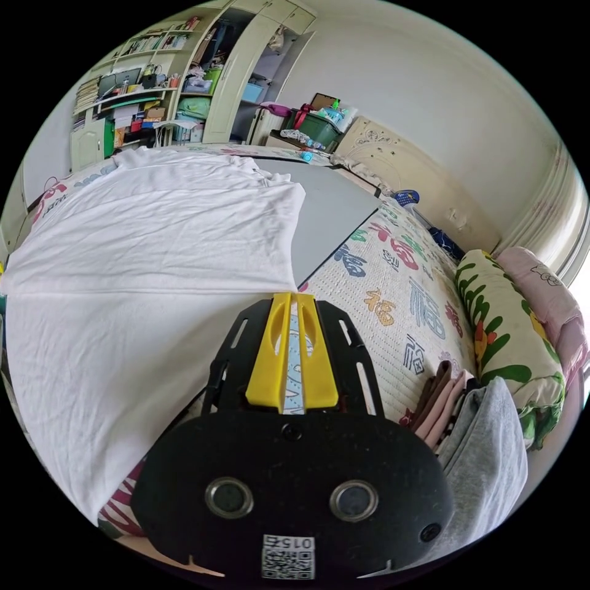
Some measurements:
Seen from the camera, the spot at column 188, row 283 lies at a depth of twenty-three centimetres.
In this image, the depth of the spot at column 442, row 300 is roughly sixty-one centimetres.
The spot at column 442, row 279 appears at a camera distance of eighty-one centimetres.
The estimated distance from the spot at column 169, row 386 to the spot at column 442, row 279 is one hundred twenty-three centimetres.
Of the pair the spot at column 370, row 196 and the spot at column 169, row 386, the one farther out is the spot at column 370, row 196.
